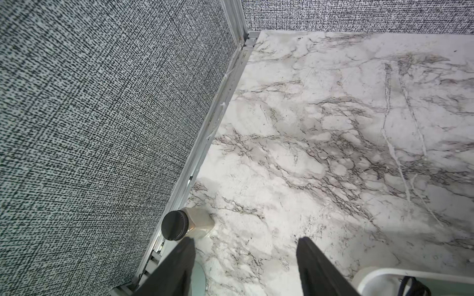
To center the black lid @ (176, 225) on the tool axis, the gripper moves 10 cm to the left and 12 cm down.
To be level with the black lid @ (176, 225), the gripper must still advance 12 cm.
